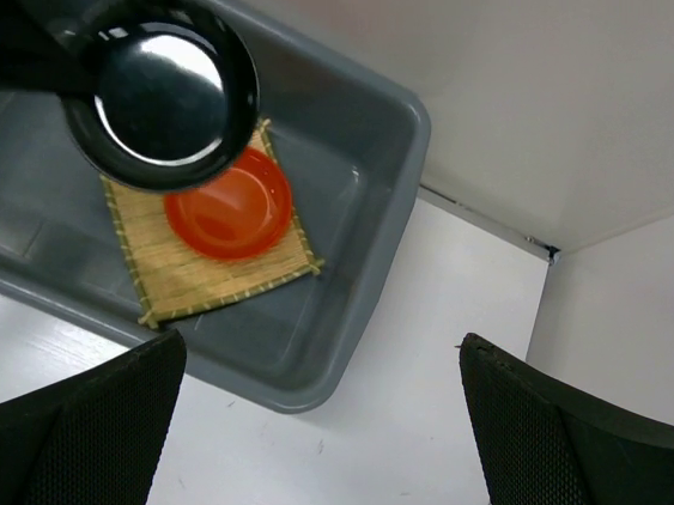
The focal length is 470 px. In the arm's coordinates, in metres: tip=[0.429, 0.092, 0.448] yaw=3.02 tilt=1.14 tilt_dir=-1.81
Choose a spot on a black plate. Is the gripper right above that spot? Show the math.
Black plate: at (170, 116)
Spot straight below the gripper: (254, 381)
Offset right in the picture ≈ -0.082 m
Offset up in the picture ≈ 0.203 m
Picture right, in the arm's axes = (cos(yaw), sin(yaw)) = (cos(3.02), sin(3.02)) = (-0.993, 0.121)
Picture up, in the arm's axes = (-sin(yaw), cos(yaw)) = (-0.121, -0.993)
Move = offset right × picture right + offset up × picture up = -0.082 × (-0.993, 0.121) + 0.203 × (-0.121, -0.993) = (0.057, -0.212) m
Target = tip + move = (0.429, 0.092) + (0.057, -0.212) = (0.486, -0.120) m
Distance to move = √(0.057² + (-0.212)²) = 0.220 m
Lined up (within 0.02 m)? 0.220 ≥ 0.02, so no
